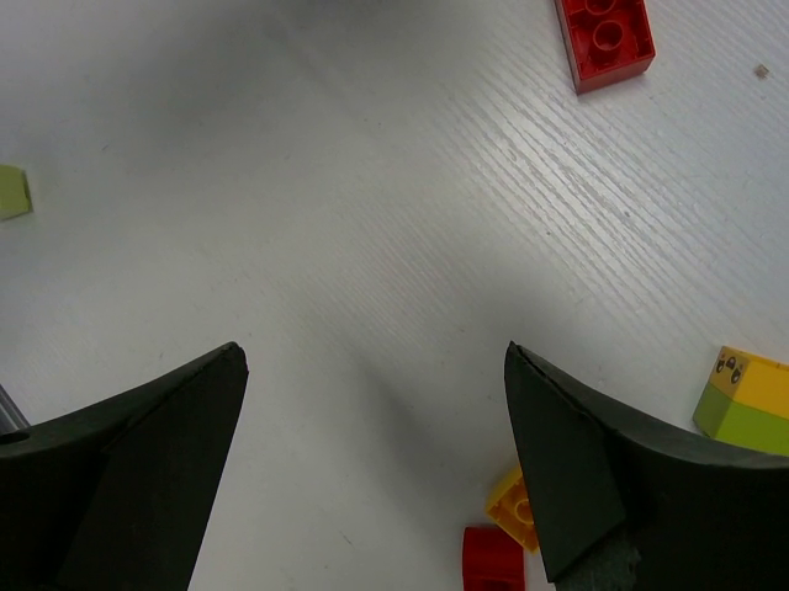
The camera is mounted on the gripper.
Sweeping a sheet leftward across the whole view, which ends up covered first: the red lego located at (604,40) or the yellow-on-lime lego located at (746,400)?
The yellow-on-lime lego
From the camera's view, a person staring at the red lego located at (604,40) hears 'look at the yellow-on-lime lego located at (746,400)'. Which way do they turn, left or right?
Right
